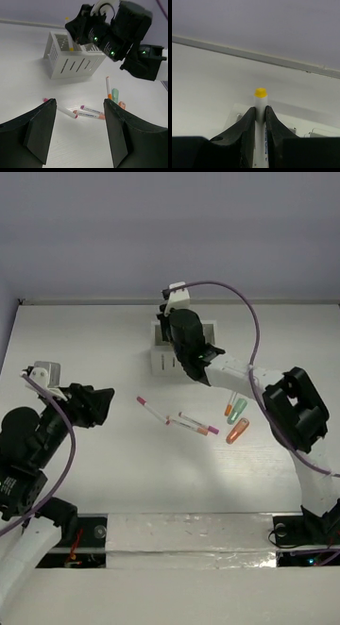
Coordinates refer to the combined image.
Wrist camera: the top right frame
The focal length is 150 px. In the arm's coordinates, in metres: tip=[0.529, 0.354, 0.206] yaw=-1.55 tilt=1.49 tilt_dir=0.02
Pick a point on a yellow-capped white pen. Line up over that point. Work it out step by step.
Yellow-capped white pen: at (260, 99)
Where the gripper would land: (261, 110)
Gap right in the image ~ 0.000 m
Gap up in the image ~ 0.003 m
Image right, in the arm's axes = (cos(yaw), sin(yaw)) = (cos(-1.55), sin(-1.55)) = (0.021, -1.000)
Image up, in the arm's axes = (-sin(yaw), cos(yaw)) = (1.000, 0.021)
Move = gap right * image right + gap up * image up = 0.000 * (0.021, -1.000) + 0.003 * (1.000, 0.021) = (0.003, 0.000) m
Target = tip + move = (0.529, 0.354) + (0.003, 0.000) = (0.532, 0.354) m
Distance to move = sqrt(0.003**2 + 0.000**2) = 0.003 m
Lined up before moving (within 0.02 m)? 0.003 < 0.02, so yes
